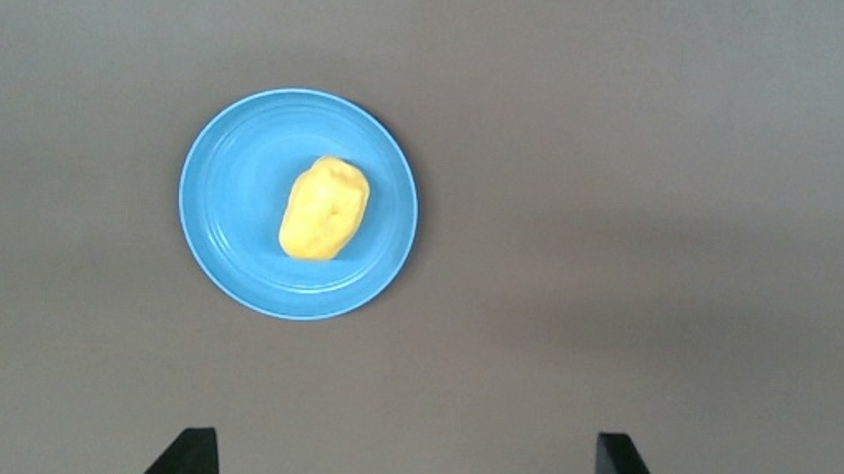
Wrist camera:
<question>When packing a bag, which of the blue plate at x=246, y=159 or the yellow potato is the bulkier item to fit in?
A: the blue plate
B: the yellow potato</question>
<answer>A: the blue plate</answer>
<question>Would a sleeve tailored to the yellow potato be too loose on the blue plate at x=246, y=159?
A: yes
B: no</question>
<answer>B: no</answer>
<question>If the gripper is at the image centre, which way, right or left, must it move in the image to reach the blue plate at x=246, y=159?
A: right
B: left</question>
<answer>B: left</answer>
